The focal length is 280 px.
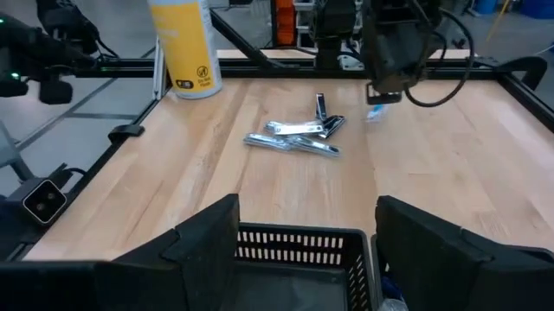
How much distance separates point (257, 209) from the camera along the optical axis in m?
0.356

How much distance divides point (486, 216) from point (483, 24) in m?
3.873

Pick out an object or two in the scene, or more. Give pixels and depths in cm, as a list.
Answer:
- nail clippers [294,136]: 45.0 cm

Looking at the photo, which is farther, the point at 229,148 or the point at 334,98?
the point at 334,98

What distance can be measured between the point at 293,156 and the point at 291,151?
0.49 inches

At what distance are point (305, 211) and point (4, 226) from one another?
14.94 inches

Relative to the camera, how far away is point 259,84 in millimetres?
621

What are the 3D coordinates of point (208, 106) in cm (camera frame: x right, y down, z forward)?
(-14.0, -10.0, 55.5)

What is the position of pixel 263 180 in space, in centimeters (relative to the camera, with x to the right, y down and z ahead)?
(-2.1, 3.4, 39.2)

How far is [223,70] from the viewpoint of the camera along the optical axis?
0.645 metres

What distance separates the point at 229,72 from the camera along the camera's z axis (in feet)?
2.123

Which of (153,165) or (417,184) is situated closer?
(417,184)

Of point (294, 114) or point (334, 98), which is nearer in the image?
point (294, 114)

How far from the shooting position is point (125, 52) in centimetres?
285.6

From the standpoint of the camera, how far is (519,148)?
0.420 m

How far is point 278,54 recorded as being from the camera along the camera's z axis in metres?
0.712

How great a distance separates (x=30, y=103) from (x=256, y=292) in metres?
2.835

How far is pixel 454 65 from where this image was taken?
2.021 ft
